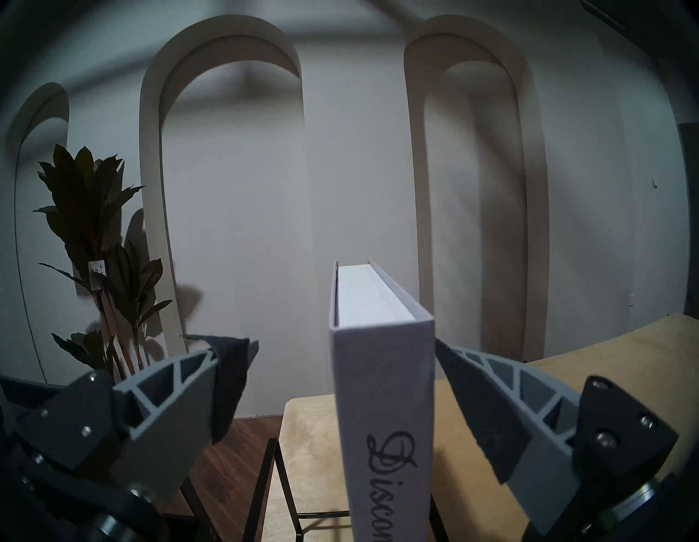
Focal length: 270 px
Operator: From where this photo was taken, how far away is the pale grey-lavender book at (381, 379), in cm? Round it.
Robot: About 7 cm
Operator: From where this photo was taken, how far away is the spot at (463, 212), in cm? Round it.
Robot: About 148 cm
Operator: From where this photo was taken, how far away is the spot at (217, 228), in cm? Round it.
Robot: About 137 cm
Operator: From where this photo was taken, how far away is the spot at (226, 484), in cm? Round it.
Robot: About 103 cm
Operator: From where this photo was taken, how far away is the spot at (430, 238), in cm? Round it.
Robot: About 149 cm
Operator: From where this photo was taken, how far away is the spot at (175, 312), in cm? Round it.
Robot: About 137 cm
